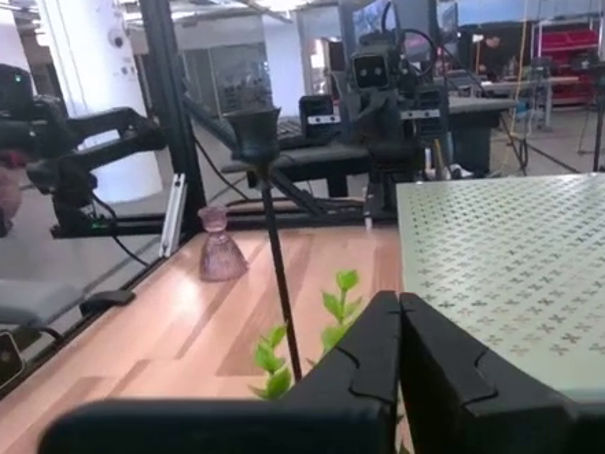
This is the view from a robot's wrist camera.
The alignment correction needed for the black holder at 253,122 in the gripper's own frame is seven centimetres to the left and three centimetres up.
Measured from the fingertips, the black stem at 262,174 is seventeen centimetres away.
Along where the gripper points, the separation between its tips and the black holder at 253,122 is fifteen centimetres.
